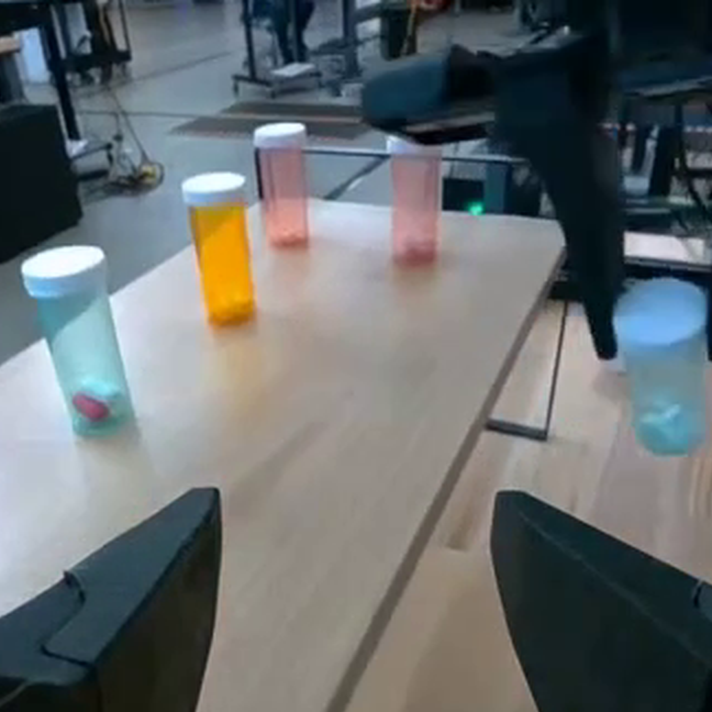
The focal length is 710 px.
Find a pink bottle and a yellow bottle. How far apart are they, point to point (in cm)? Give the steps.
Pink bottle: pixel (280, 139), depth ~ 36.6 cm
Yellow bottle: pixel (216, 198), depth ~ 28.8 cm
Gap in the image plane ~ 5.8 cm
Depth gap = 36.6 - 28.8 = 7.8 cm
Distance = sqrt(gap in the image plane**2 + depth gap**2) = sqrt(5.8**2 + 7.8**2) = 9.7 cm
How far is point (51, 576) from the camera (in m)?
0.193
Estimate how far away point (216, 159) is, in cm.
417.7
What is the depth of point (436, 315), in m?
0.311
